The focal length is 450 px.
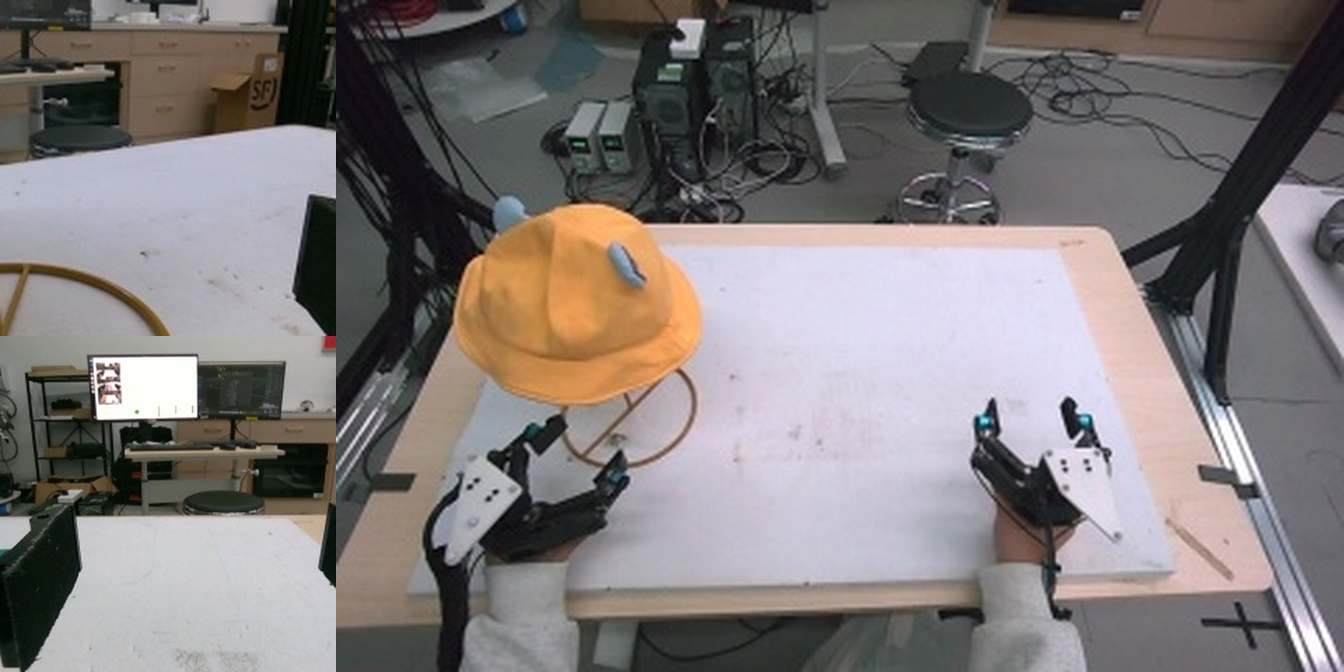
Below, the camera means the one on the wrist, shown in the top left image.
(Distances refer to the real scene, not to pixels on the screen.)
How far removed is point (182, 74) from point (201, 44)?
0.250 metres

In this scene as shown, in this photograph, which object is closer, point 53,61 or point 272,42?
point 53,61

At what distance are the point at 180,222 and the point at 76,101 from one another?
8.878 ft

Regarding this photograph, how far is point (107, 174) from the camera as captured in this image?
469mm

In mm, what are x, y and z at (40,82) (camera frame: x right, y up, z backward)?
(-453, 306, -1578)

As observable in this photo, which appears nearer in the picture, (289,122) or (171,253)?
(171,253)

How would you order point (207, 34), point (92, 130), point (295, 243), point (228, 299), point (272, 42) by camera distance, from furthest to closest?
point (272, 42)
point (207, 34)
point (92, 130)
point (295, 243)
point (228, 299)

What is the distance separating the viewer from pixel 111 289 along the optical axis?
24.9 cm

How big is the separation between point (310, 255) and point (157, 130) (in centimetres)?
325.8

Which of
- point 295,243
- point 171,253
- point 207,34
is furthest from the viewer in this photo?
point 207,34

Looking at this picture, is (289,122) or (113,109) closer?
(289,122)

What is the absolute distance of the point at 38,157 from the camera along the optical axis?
127.7cm

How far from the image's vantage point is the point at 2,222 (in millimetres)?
333

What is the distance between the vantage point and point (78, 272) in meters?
0.260

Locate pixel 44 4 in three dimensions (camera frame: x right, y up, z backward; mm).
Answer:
(-535, 706, -1941)

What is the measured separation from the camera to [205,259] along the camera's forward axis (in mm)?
301

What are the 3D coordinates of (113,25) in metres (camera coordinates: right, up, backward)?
(-0.361, 0.912, -2.963)

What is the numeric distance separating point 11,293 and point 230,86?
3149 mm

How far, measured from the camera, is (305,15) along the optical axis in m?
1.551

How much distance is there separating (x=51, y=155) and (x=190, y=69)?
7.521ft

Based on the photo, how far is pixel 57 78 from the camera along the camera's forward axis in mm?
1626

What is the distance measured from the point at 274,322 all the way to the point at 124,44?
295.5 centimetres

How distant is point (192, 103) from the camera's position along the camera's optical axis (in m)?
3.474
